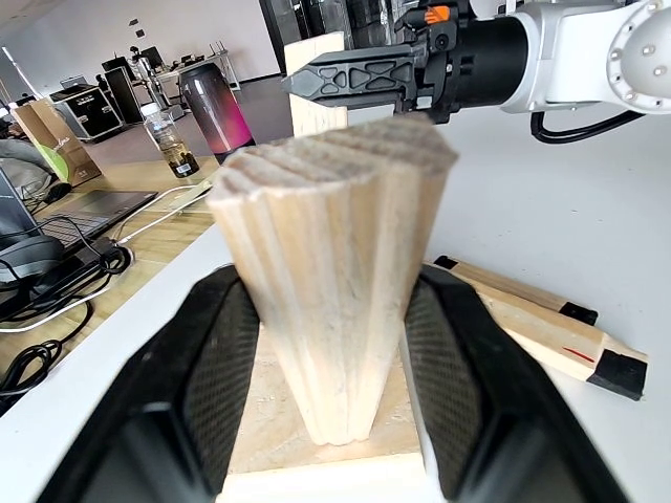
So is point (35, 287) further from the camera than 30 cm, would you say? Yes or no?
yes
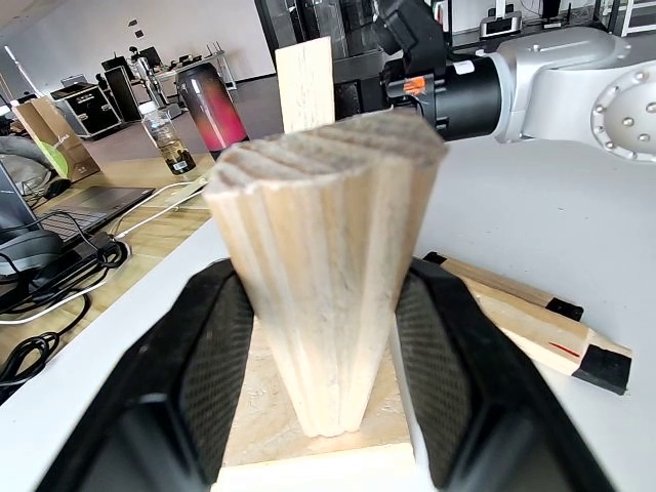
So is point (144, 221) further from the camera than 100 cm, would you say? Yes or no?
no
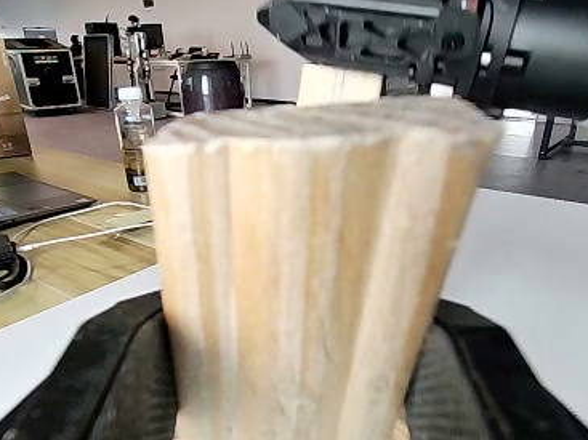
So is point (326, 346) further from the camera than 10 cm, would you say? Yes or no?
no
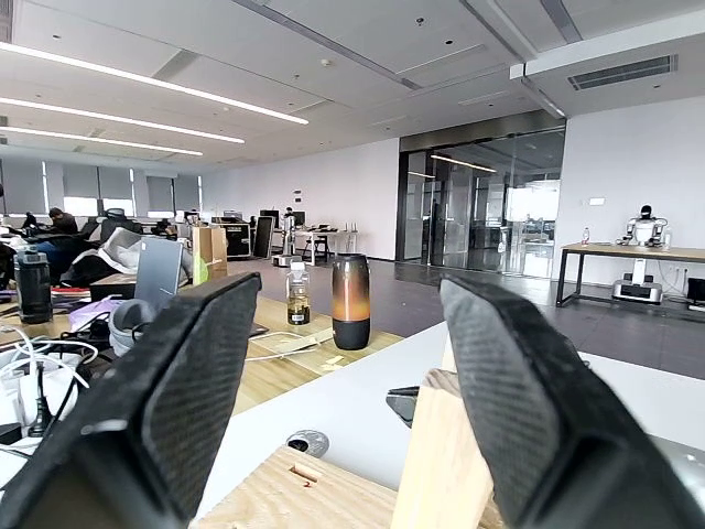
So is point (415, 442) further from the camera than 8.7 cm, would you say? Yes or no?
yes
